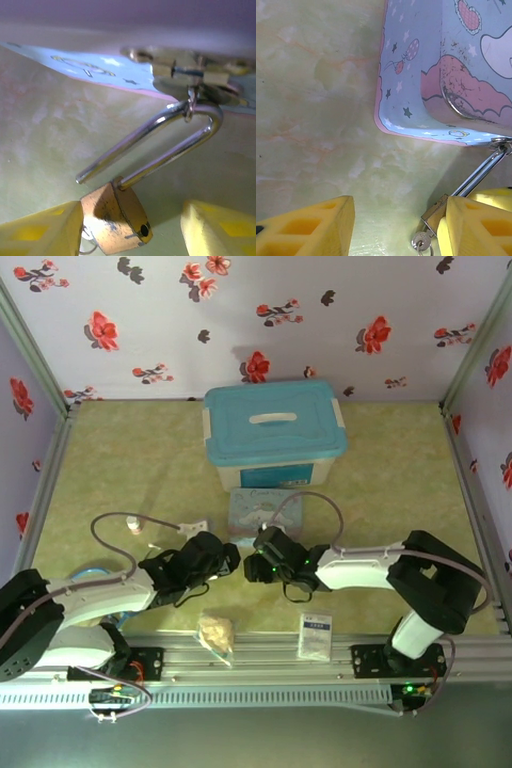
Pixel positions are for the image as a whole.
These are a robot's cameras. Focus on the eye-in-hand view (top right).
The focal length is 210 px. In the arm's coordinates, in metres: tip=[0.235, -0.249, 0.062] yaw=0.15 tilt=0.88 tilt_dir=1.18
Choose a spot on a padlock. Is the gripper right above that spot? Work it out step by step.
Padlock: at (435, 212)
Spot straight below the gripper: (361, 186)
Gap right in the picture ≈ 0.057 m
Gap up in the picture ≈ -0.019 m
Picture right, in the arm's axes = (cos(yaw), sin(yaw)) = (cos(0.15), sin(0.15)) = (0.989, 0.149)
Picture up, in the arm's axes = (-sin(yaw), cos(yaw)) = (-0.149, 0.989)
Move = gap right · picture right + gap up · picture up = 0.057 · (0.989, 0.149) + (-0.019) · (-0.149, 0.989) = (0.059, -0.010) m
Goal = tip + move = (0.235, -0.249) + (0.059, -0.010) = (0.294, -0.259) m
Length of the move = √(0.059² + (-0.010)²) = 0.060 m
Lined up (within 0.02 m)? 0.060 ≥ 0.02, so no
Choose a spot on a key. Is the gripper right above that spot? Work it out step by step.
Key: at (422, 244)
Spot straight below the gripper: (361, 186)
Gap right in the picture ≈ 0.049 m
Gap up in the picture ≈ -0.042 m
Picture right, in the arm's axes = (cos(yaw), sin(yaw)) = (cos(0.15), sin(0.15)) = (0.989, 0.149)
Picture up, in the arm's axes = (-sin(yaw), cos(yaw)) = (-0.149, 0.989)
Move = gap right · picture right + gap up · picture up = 0.049 · (0.989, 0.149) + (-0.042) · (-0.149, 0.989) = (0.055, -0.034) m
Goal = tip + move = (0.235, -0.249) + (0.055, -0.034) = (0.290, -0.283) m
Length of the move = √(0.055² + (-0.034)²) = 0.065 m
Lined up (within 0.02 m)? 0.065 ≥ 0.02, so no
